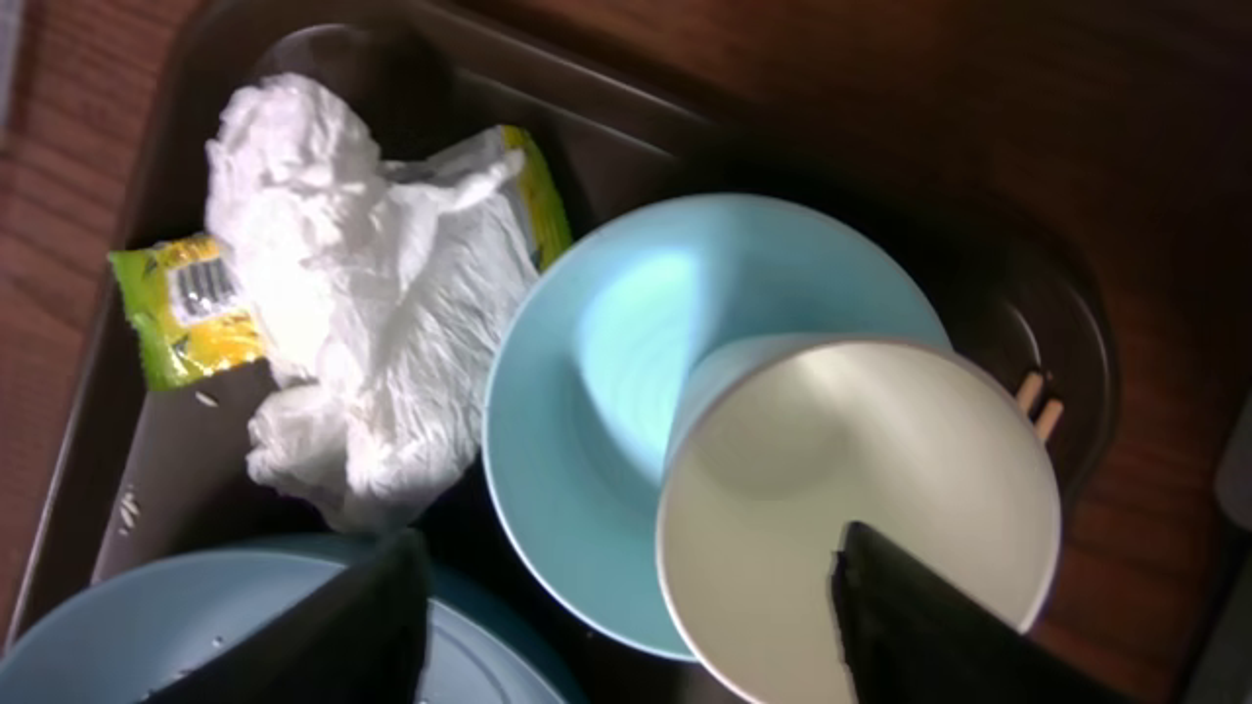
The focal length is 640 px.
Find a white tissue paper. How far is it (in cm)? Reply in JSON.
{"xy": [384, 272], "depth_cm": 15.2}
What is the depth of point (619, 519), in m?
0.19
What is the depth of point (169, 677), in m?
0.22
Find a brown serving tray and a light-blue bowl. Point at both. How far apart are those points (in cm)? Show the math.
Brown serving tray: pixel (441, 77), depth ≈ 19.6 cm
Light-blue bowl: pixel (715, 270), depth ≈ 17.1 cm
Difference across the image ≈ 10.3 cm
Depth difference = 19.6 − 17.1 = 2.5 cm
Total distance = √(difference across the image² + depth difference²) = √(10.3² + 2.5²) = 10.6 cm
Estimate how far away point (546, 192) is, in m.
0.19
